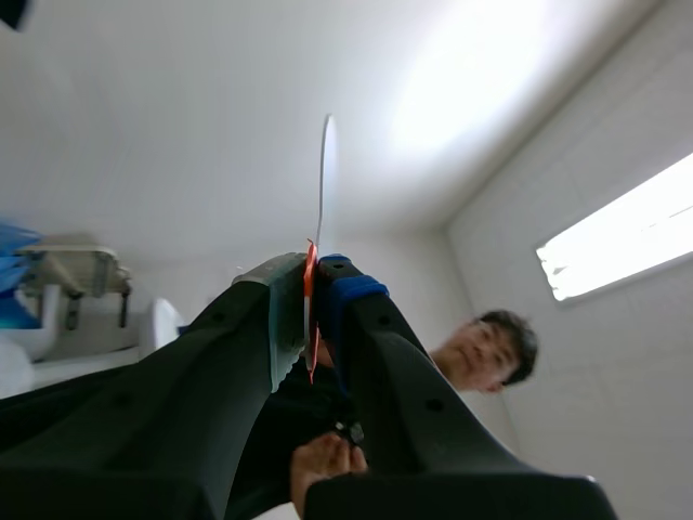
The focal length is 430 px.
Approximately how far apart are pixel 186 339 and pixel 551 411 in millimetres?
2423

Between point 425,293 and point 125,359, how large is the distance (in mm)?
1711

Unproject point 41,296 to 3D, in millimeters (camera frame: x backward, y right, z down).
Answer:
(-1860, -1386, 172)

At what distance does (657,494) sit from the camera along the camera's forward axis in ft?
5.39

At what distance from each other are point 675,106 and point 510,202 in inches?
34.38

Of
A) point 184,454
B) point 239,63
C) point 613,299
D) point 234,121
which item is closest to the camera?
point 184,454

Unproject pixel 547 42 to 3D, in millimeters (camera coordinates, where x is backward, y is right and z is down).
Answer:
(-1374, 636, -704)

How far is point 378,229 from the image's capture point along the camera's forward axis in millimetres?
2531

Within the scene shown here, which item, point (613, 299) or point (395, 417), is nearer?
point (395, 417)

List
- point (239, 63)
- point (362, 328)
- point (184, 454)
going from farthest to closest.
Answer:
point (239, 63)
point (362, 328)
point (184, 454)

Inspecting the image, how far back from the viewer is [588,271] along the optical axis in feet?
5.76

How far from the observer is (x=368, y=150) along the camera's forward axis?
1729 mm

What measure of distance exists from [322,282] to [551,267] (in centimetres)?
205.8

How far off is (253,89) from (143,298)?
58.39 inches

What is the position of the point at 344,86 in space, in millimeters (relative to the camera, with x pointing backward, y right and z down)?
(-1349, -27, -547)

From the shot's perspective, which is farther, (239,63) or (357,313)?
(239,63)

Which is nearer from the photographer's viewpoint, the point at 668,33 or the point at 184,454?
the point at 184,454

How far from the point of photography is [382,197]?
2162 mm

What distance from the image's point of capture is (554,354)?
2038 millimetres

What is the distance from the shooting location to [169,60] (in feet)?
3.61

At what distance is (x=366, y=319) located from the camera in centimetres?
9.2

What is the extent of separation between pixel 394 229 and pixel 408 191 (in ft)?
1.51

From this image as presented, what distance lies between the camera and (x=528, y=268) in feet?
6.91
